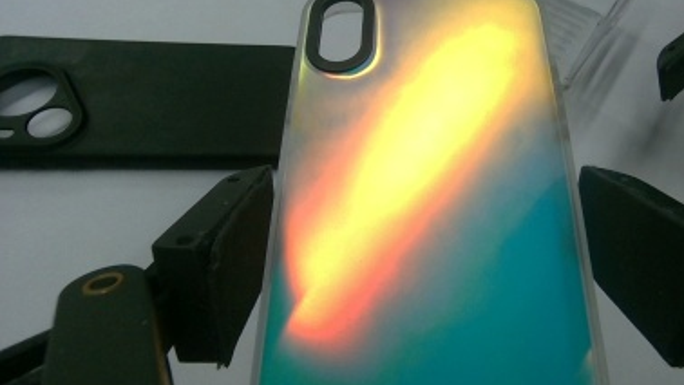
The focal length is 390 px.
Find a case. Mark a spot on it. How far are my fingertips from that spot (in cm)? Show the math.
Where the fingertips would meet: pixel (419, 206), depth ≈ 11.2 cm
Case: pixel (426, 212), depth ≈ 7.9 cm
Forward = object depth - fingertip depth = 7.9 - 11.2 = -3.3 cm
Right of the fingertips ≈ -0.2 cm
Down from the fingertips ≈ -0.1 cm
Distance = √(forward² + right² + down²) = √((-3.3)² + (-0.2)² + (-0.1)²) = 3.3 cm
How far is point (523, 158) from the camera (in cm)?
8.2
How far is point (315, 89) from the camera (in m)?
0.090
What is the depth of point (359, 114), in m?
0.087
